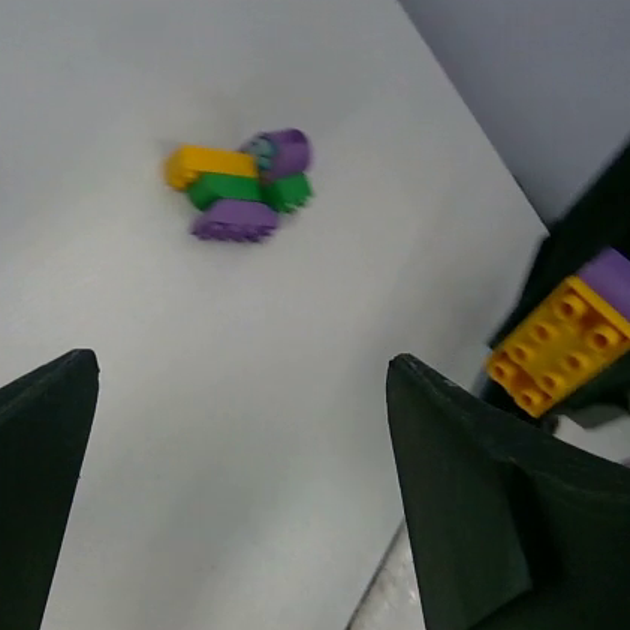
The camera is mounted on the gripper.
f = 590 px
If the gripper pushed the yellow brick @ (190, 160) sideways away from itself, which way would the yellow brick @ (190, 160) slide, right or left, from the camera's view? left
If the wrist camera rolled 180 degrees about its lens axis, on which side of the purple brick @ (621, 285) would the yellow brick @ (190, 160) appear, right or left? right
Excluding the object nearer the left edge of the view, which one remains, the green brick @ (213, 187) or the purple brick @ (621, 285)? the purple brick
